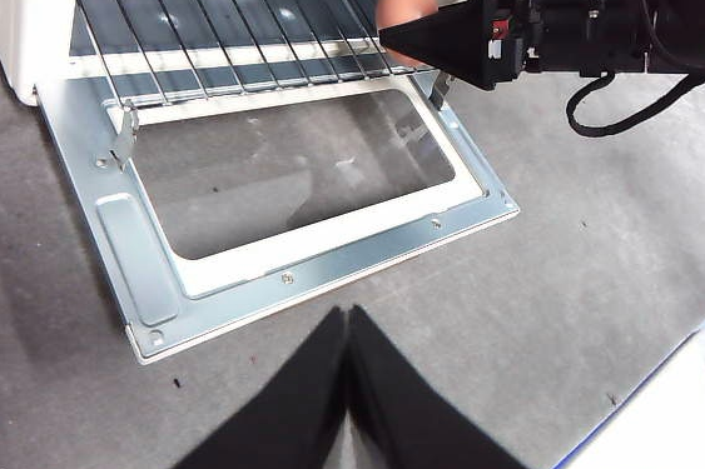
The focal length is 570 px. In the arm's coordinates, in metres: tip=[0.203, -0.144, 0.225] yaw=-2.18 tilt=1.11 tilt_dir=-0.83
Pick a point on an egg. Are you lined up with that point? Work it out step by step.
Egg: pixel (407, 5)
Spot straight below the gripper: below the picture
Gap right in the picture ≈ 0.078 m
Gap up in the picture ≈ 0.287 m
Picture right, in the arm's axes = (cos(yaw), sin(yaw)) = (cos(-2.18), sin(-2.18)) = (-0.572, -0.820)
Picture up, in the arm's axes = (-sin(yaw), cos(yaw)) = (0.820, -0.572)
Move = gap right × picture right + gap up × picture up = 0.078 × (-0.572, -0.820) + 0.287 × (0.820, -0.572) = (0.191, -0.228) m
New position = tip + move = (0.203, -0.144) + (0.191, -0.228) = (0.394, -0.372) m
Length of the move = √(0.191² + (-0.228)²) = 0.297 m
Lined up (within 0.02 m)? 0.297 ≥ 0.02, so no
